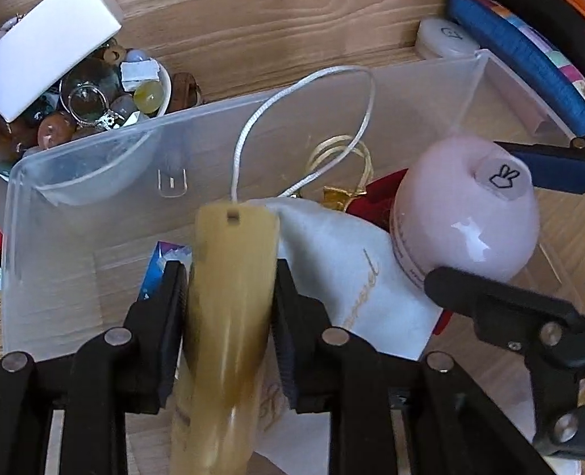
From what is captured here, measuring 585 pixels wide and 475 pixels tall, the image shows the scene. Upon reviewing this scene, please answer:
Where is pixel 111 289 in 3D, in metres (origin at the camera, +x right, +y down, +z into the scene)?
(-0.090, 0.029, 0.159)

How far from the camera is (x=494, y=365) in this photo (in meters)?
0.158

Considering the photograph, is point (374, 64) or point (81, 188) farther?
point (374, 64)

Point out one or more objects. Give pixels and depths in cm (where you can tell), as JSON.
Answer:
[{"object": "white cloth pouch", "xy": [347, 270], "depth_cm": 12.2}, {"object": "yellowish horn comb", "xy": [222, 356], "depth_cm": 9.1}, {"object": "clear plastic box", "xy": [69, 180]}, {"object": "white box", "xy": [46, 66], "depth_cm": 10.8}]

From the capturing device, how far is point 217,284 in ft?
0.301

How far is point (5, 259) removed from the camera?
0.277 ft

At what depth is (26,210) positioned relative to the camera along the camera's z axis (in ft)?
0.338

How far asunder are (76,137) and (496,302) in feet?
0.583

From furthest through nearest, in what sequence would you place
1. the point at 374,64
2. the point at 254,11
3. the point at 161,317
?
1. the point at 374,64
2. the point at 254,11
3. the point at 161,317

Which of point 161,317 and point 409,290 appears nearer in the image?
point 161,317

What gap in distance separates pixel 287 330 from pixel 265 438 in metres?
0.053

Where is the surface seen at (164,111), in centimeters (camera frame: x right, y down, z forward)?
(-6.1, -6.1, 15.2)

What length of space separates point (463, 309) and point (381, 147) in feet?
0.380

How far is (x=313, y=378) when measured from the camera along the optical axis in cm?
7.6

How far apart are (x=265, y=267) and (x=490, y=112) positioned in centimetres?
26.8

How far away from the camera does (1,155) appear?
0.122 m

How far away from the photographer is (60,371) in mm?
67

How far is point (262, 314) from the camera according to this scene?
9.6cm
